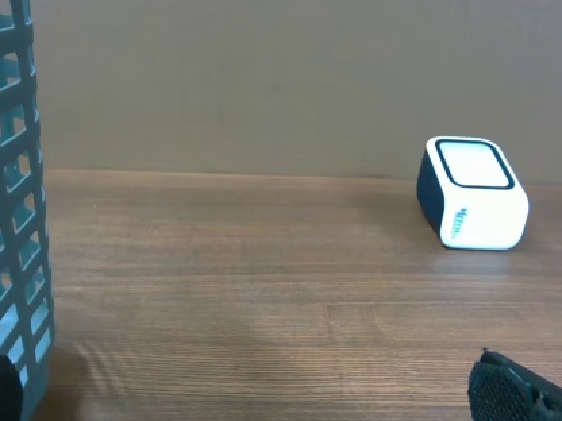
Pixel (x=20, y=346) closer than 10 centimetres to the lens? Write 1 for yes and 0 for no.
0
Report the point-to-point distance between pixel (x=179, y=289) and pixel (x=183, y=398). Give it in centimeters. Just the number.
11.8
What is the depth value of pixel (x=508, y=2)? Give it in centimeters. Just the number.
54.7
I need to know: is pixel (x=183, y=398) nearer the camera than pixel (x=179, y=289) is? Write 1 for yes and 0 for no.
1
